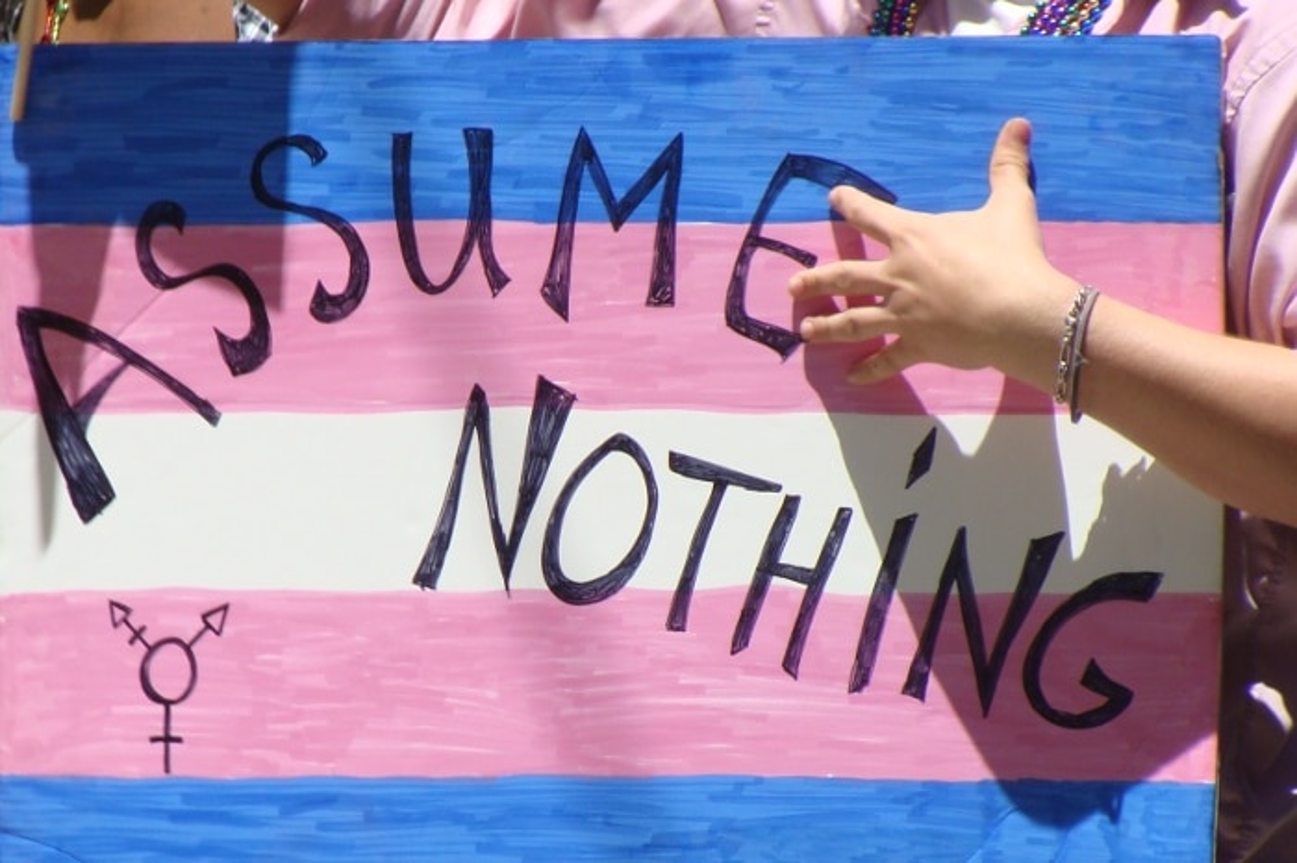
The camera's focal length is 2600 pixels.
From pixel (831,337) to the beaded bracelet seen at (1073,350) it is 0.13m.
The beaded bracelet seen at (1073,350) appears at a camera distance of 1.22m.
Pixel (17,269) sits 1.34m from the camera.
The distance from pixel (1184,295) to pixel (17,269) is 0.59m.
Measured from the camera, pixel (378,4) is 1.42m away.
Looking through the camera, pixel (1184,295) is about 1.28m away.
